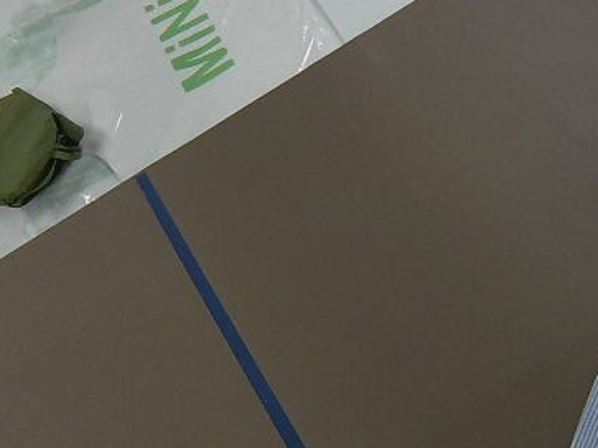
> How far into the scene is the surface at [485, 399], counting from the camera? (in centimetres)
Around 46 centimetres.
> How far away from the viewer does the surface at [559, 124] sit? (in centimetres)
Around 55 centimetres.
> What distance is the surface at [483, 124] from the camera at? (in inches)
Around 22 inches.
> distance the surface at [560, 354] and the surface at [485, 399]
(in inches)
Around 2 inches.
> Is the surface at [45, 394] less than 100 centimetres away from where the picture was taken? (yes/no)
Yes.
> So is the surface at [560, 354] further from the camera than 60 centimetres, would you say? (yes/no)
No.
